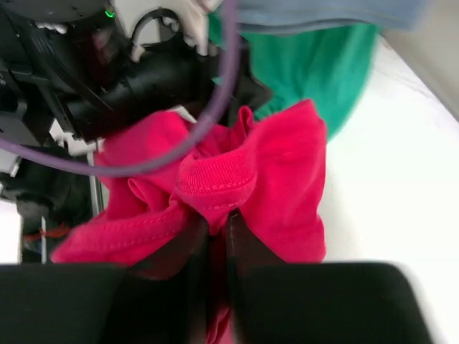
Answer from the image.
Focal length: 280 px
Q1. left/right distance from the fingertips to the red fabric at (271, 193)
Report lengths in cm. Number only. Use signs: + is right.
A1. 3

